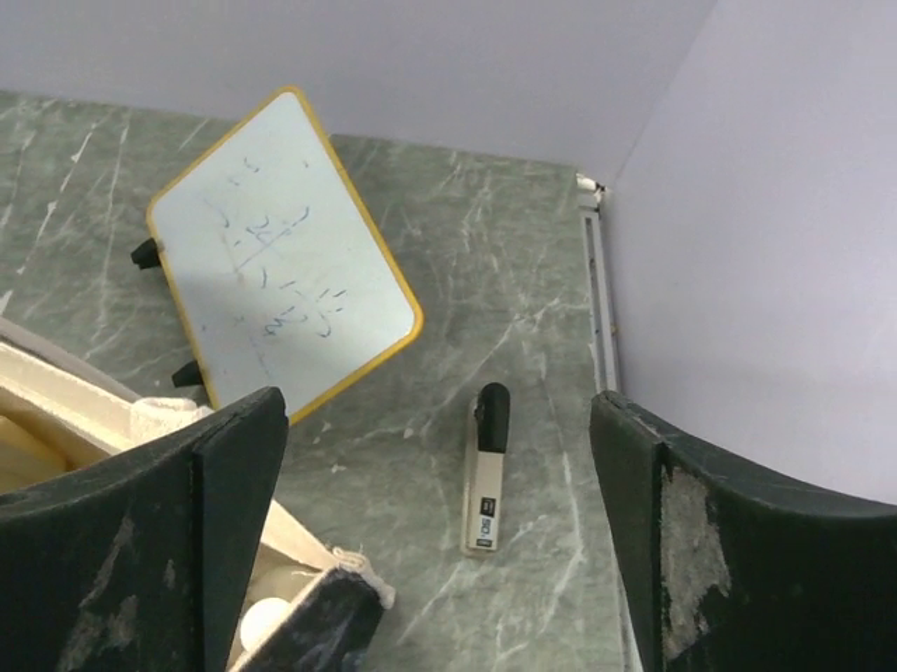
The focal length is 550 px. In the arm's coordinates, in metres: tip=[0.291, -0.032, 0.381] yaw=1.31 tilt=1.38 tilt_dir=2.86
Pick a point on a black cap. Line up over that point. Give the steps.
Black cap: at (492, 417)
Spot straight below the gripper: (397, 555)
Error right in the picture: about 0.077 m
Error up in the picture: about 0.112 m
Picture right, in the arm's axes = (cos(yaw), sin(yaw)) = (cos(1.31), sin(1.31)) = (0.258, 0.966)
Picture up, in the arm's axes = (-sin(yaw), cos(yaw)) = (-0.966, 0.258)
Move = error right * picture right + error up * picture up = 0.077 * (0.258, 0.966) + 0.112 * (-0.966, 0.258) = (-0.088, 0.103) m
Target = tip + move = (0.291, -0.032) + (-0.088, 0.103) = (0.203, 0.071) m
Length of the move = sqrt((-0.088)^2 + 0.103^2) = 0.135 m
Lined up to begin with (within 0.02 m)? 0.135 >= 0.02, so no
